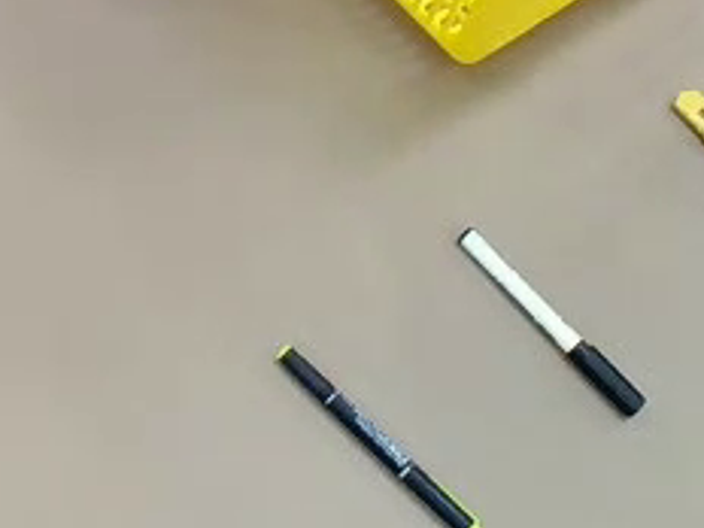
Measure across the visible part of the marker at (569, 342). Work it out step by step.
Physical size: about 13.5 cm
Endpoints: (462, 235), (636, 408)
Apparent size = sqrt((636 - 462)^2 + (408 - 235)^2) = 245 px
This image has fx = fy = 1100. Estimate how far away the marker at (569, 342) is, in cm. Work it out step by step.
Depth = focal length * physical size / apparent size = 1100 * 13.5 / 245 = 60.6 cm
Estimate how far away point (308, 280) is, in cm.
56.9
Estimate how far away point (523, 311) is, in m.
0.604
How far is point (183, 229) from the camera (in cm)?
55.6
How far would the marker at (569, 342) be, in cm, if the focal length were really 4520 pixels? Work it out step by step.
Depth = focal length * physical size / apparent size = 4520 * 13.5 / 245 = 249.1 cm
